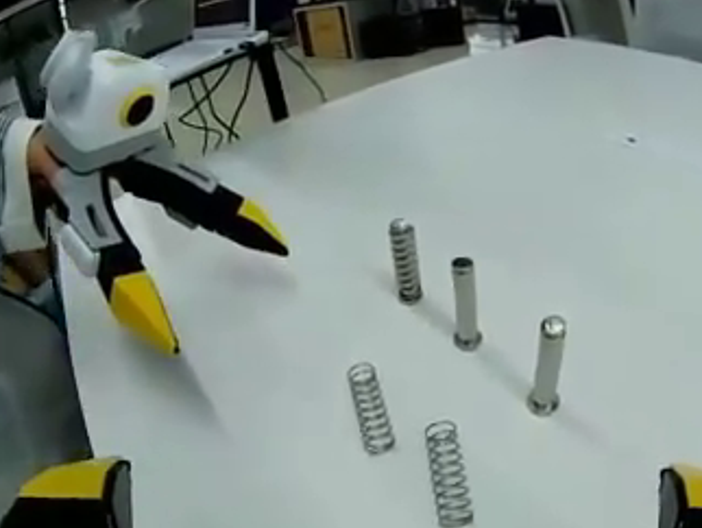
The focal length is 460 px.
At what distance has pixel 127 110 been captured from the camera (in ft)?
0.801

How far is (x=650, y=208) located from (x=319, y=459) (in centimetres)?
33.6

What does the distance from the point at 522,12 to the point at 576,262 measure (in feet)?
14.619

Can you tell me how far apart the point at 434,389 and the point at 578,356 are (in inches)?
3.39

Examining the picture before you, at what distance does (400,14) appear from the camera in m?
4.648

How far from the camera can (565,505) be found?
172 mm

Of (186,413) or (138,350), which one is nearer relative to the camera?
(186,413)

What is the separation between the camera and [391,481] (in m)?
0.205

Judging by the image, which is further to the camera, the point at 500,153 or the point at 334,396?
the point at 500,153

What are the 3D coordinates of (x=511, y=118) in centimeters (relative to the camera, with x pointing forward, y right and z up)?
(55.7, 20.6, 19.1)

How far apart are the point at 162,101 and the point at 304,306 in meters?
0.173

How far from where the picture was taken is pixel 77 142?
0.234m

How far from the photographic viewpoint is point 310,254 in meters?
0.384

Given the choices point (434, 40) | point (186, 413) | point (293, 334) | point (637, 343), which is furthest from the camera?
point (434, 40)

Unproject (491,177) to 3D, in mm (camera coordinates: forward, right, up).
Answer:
(434, 137, 85)

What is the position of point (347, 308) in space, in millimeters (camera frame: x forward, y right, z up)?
(317, -2, -31)

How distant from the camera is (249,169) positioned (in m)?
0.578

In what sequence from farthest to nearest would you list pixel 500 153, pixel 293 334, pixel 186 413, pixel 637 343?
pixel 500 153
pixel 293 334
pixel 186 413
pixel 637 343

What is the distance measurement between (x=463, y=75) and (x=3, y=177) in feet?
2.459

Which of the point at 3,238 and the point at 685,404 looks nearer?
the point at 685,404

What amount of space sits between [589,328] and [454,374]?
9.0 centimetres

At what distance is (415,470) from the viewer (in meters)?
0.207

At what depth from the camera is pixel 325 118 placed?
27.38 inches
